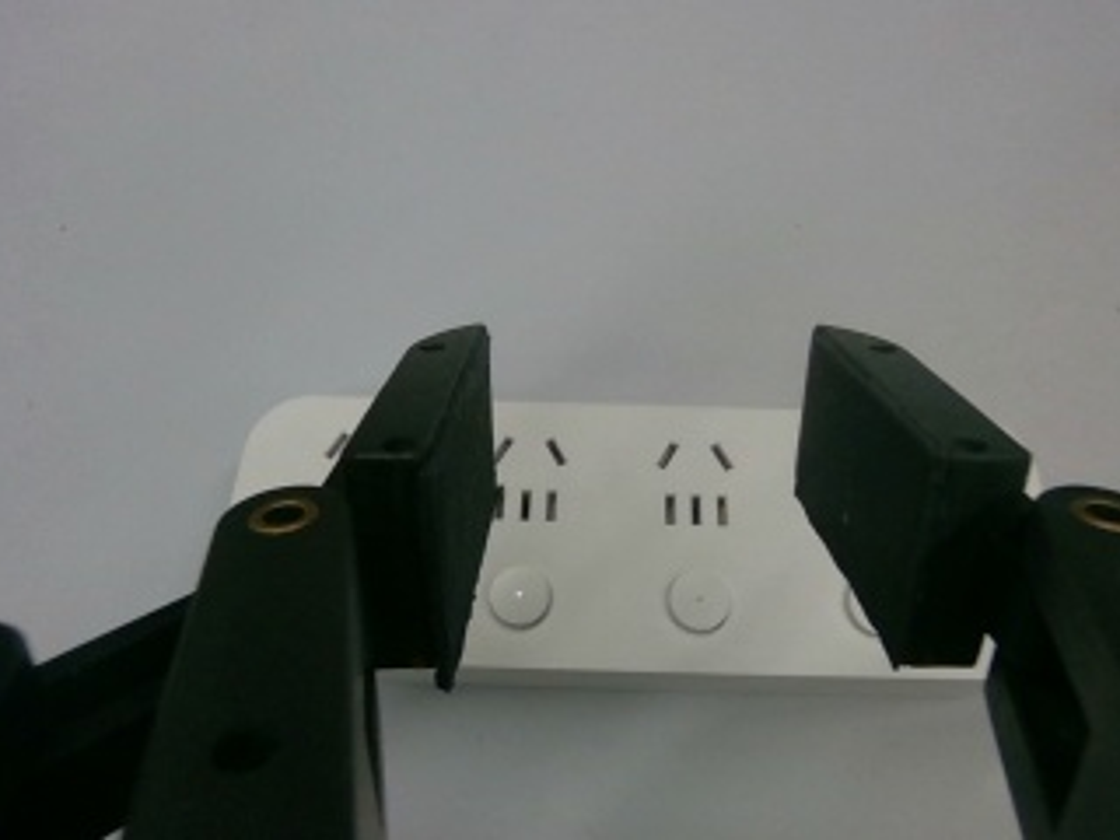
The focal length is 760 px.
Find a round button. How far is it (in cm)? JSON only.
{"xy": [519, 586], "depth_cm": 17.9}
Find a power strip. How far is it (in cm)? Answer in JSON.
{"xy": [663, 582], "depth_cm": 18.1}
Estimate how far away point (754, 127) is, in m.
0.280
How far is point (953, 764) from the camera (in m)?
0.190
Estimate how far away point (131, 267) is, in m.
0.253
